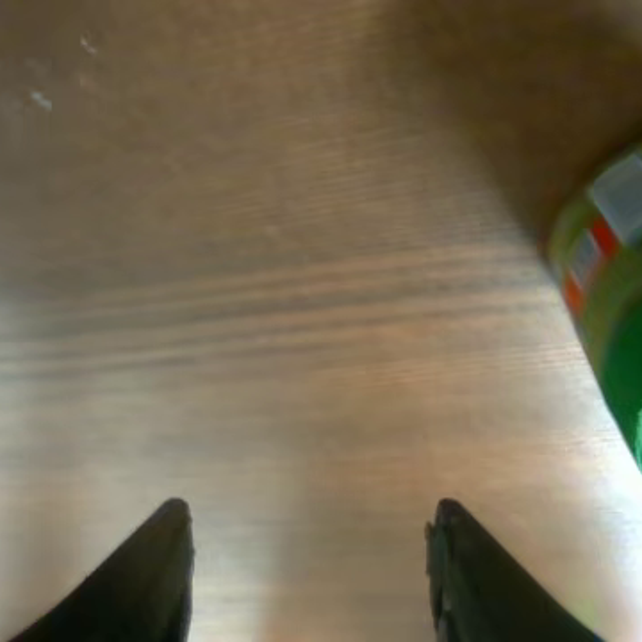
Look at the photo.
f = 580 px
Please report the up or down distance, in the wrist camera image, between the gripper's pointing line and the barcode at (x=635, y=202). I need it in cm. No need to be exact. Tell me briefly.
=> I'd say 4 cm up.
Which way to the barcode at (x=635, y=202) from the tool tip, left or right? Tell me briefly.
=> Should be right.
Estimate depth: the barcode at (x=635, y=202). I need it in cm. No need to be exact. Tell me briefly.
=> It's 15 cm away.
